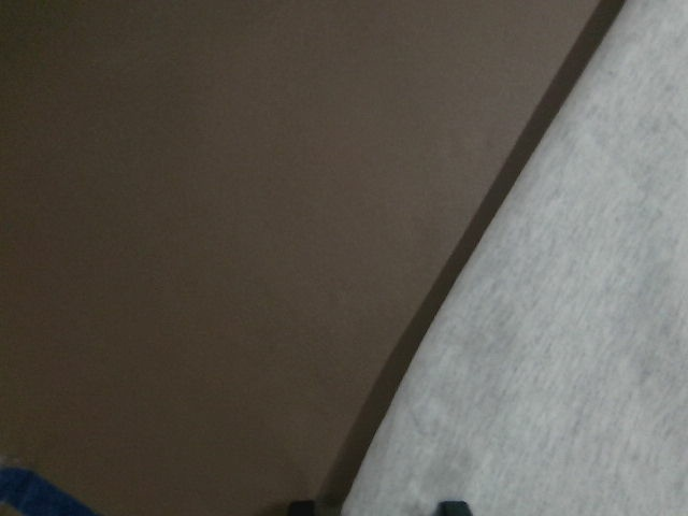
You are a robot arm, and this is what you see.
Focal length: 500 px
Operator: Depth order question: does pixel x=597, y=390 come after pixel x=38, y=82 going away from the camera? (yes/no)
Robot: yes
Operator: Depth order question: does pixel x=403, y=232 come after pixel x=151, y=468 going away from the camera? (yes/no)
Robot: yes
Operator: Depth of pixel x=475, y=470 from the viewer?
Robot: 15.6 cm
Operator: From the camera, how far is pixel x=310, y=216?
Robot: 15.8 cm
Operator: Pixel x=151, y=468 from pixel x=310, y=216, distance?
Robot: 8.6 cm
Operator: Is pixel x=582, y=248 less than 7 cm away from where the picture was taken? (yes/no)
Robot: no
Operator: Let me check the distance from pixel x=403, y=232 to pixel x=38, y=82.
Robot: 11.7 cm
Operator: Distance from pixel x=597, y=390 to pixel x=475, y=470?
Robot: 5.2 cm
